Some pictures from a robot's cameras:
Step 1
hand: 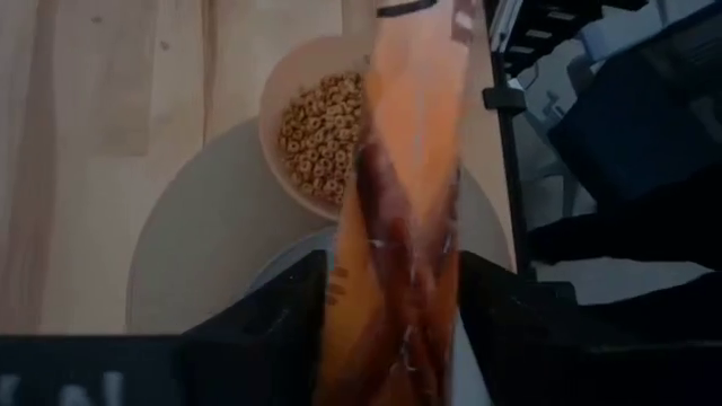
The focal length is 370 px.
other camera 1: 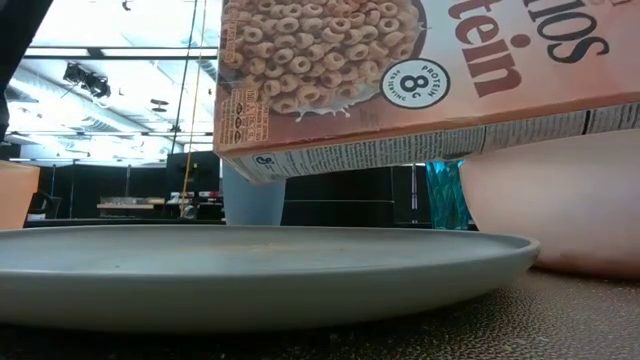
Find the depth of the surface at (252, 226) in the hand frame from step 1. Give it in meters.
0.339 metres
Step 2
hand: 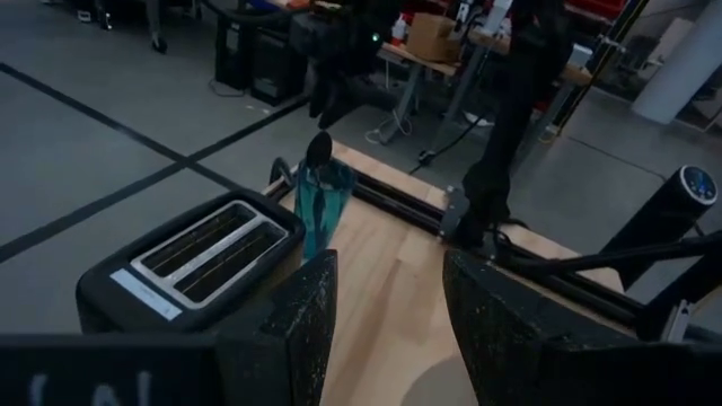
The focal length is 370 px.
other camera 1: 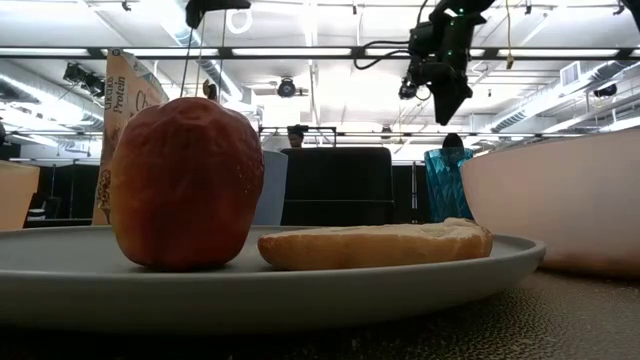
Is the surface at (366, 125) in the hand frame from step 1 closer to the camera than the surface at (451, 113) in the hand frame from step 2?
yes
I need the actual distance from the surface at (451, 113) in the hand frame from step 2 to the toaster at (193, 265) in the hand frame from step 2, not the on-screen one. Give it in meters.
2.655 metres
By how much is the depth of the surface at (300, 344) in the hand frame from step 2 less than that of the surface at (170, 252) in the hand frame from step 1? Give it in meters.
0.250 metres
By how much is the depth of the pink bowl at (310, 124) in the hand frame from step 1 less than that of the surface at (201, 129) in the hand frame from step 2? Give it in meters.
2.088 metres
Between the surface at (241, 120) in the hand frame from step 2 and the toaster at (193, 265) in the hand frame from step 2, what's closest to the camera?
the toaster at (193, 265) in the hand frame from step 2
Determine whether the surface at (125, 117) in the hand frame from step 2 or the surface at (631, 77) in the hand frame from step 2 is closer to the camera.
the surface at (125, 117) in the hand frame from step 2
